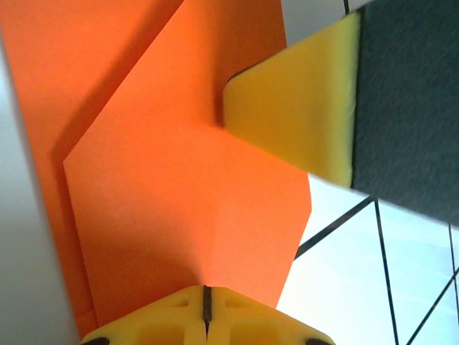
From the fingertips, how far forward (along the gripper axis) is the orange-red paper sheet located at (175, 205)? 0.4 inches.
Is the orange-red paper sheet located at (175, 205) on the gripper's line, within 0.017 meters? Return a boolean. False
